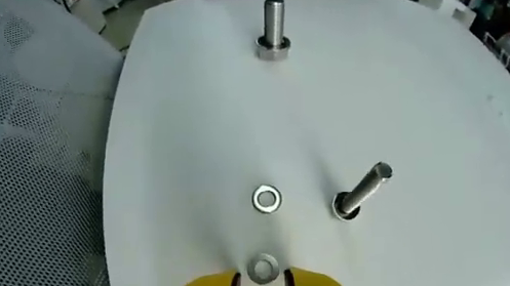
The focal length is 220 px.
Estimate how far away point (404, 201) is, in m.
0.138
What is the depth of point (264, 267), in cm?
12.7
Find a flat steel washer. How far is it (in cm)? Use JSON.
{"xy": [264, 268], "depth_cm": 12.6}
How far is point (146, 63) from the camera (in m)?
0.229
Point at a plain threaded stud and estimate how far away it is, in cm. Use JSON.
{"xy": [360, 190], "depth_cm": 10.3}
